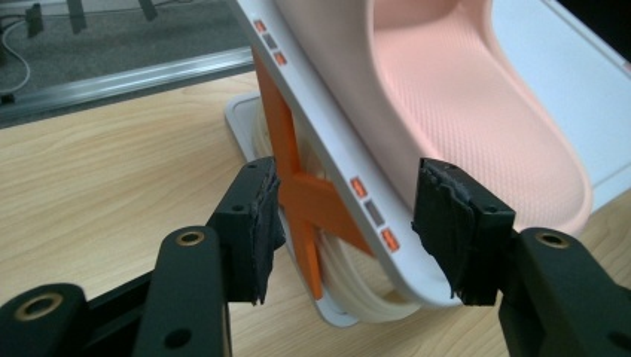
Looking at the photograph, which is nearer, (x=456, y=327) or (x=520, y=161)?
(x=520, y=161)

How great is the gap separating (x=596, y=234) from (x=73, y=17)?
1646 millimetres

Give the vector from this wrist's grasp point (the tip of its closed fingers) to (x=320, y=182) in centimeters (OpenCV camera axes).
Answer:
(-0.7, 0.0, 7.2)

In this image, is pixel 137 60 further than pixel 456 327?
Yes

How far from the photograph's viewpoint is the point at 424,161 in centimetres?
10.4

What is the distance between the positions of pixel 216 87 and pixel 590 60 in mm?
343

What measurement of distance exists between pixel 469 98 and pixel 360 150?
64 millimetres

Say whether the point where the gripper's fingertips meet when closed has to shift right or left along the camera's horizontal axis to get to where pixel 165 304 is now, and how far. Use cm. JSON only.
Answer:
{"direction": "left", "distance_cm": 3.5}

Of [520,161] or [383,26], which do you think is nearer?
[520,161]

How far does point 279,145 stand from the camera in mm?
215

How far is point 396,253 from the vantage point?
0.135 meters

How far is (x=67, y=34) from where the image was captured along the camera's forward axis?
46.18 inches

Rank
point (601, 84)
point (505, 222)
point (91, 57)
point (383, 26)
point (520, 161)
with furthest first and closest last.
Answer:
1. point (91, 57)
2. point (601, 84)
3. point (383, 26)
4. point (520, 161)
5. point (505, 222)

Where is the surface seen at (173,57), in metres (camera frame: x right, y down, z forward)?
(-0.534, -0.457, 1.208)

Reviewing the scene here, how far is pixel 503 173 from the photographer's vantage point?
5.88 inches

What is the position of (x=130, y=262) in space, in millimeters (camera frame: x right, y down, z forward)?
(-157, 71, 271)

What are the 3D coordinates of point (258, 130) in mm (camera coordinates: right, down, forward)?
(-56, -47, 315)

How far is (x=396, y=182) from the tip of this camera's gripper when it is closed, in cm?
4.4

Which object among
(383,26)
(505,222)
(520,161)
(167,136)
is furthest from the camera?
(167,136)

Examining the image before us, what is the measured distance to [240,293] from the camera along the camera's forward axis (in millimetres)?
80

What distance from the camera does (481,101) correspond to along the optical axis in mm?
166

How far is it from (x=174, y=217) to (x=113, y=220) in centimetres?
5.1

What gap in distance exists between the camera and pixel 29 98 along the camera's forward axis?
3.375 ft

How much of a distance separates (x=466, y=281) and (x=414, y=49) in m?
0.134

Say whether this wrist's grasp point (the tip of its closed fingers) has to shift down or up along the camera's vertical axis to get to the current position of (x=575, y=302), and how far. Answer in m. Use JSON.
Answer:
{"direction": "down", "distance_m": 0.019}

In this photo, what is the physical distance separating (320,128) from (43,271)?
26.1 centimetres

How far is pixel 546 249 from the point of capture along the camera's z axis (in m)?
0.067
